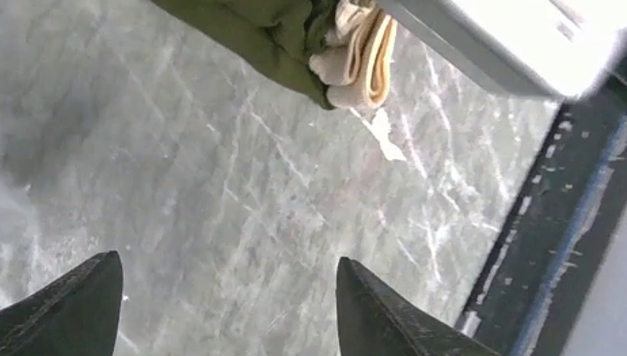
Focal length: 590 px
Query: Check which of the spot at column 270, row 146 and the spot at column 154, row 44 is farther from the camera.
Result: The spot at column 270, row 146
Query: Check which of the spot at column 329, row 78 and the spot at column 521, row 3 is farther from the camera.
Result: The spot at column 329, row 78
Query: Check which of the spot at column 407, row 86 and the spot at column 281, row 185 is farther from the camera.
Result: The spot at column 407, row 86
